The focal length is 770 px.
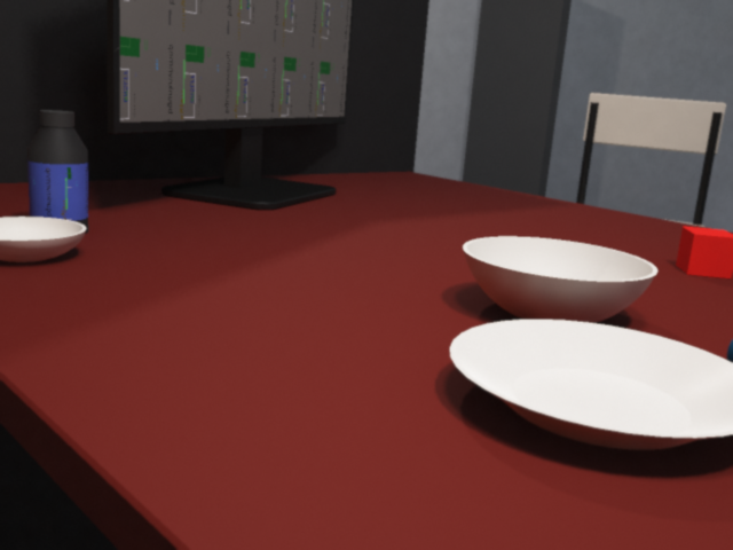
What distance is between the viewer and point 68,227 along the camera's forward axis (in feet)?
2.219

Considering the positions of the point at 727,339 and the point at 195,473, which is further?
the point at 727,339

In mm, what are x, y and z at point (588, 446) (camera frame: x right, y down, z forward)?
(108, 83, 373)

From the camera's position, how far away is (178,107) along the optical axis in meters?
0.870

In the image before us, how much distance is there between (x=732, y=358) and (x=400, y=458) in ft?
0.776

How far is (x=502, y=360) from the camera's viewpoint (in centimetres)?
45.3

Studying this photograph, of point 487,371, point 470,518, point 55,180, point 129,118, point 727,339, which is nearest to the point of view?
point 470,518

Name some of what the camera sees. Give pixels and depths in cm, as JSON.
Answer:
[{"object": "bowl", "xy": [557, 291], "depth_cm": 52.3}, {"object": "bottle", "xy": [58, 170], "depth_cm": 70.7}, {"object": "plate", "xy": [600, 382], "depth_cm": 44.7}, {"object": "block", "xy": [706, 252], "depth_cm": 76.3}]

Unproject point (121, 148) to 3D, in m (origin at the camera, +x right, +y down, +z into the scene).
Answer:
(-0.349, -0.180, 1.093)

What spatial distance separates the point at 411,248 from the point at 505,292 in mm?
257

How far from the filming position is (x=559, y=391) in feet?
1.406

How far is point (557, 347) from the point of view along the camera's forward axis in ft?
1.568

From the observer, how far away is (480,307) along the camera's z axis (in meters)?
0.597

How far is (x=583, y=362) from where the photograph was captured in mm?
470

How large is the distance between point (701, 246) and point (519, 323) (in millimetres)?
369

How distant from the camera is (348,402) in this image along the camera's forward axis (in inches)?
15.80

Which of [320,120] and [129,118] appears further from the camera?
[320,120]

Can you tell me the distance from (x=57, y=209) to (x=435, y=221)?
0.449 m
